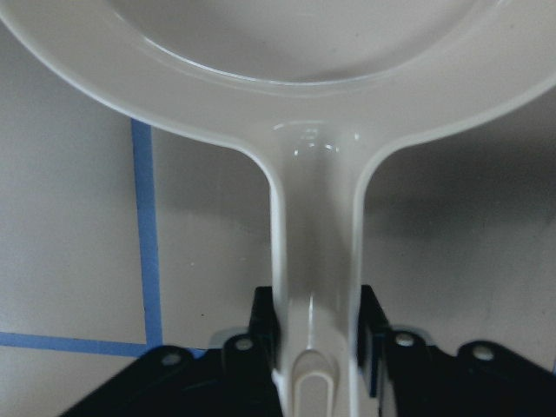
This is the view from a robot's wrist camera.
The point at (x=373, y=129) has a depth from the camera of 13.7 cm.
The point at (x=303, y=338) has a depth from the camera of 14.4 cm.
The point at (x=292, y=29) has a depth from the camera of 16.5 cm.
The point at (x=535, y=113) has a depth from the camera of 19.1 cm.
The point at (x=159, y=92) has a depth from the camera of 14.0 cm.
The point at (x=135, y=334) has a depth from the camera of 24.0 cm.
